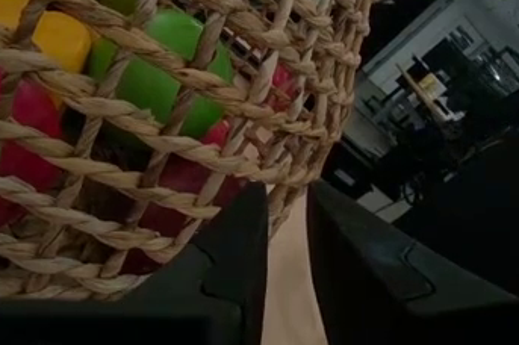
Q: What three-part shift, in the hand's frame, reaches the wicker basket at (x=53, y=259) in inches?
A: left 2.4in, down 0.9in, forward 0.4in
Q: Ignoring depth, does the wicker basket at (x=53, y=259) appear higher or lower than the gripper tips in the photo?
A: lower
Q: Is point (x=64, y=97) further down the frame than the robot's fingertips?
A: no
